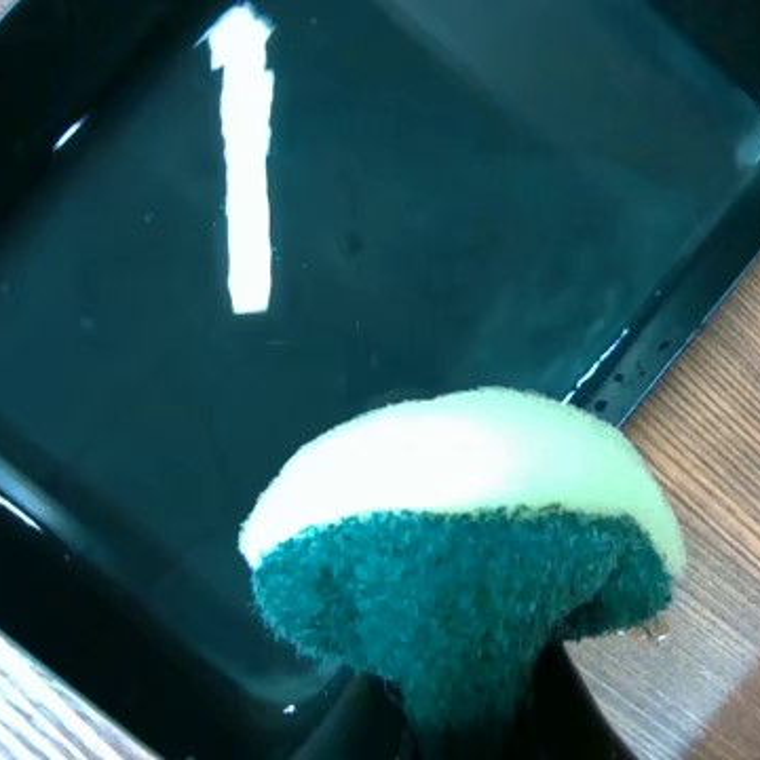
Which half of the picture (right or left) would you mask so that the part of the black tray near (545, 159) stays visible? -> Left
Starting from the middle of the photo, should the arm slide left or right to avoid the black tray near (545, 159)? -> Left
